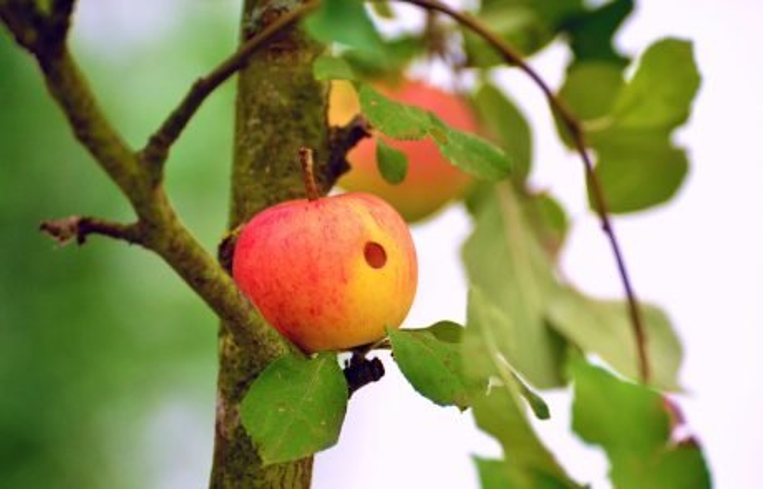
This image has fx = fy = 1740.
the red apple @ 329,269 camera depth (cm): 60.2
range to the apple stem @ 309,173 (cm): 60.5
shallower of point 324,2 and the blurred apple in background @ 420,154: point 324,2
